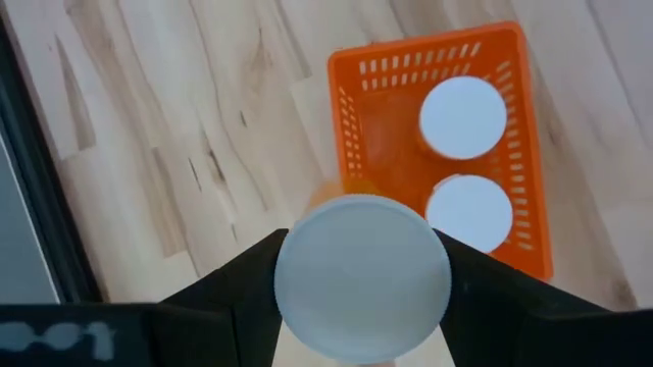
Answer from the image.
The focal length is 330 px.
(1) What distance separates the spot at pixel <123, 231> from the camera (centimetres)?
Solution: I'd estimate 28.7 cm.
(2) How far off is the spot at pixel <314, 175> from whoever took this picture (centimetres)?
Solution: I'd say 26.1 cm.
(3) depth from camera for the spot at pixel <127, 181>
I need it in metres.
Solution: Its depth is about 0.286 m.
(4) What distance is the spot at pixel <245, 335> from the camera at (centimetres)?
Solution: Estimated at 6.7 cm.
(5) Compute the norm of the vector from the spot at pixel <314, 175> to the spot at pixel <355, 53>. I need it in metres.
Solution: It's about 0.099 m.
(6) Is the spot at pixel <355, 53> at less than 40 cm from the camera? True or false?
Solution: True
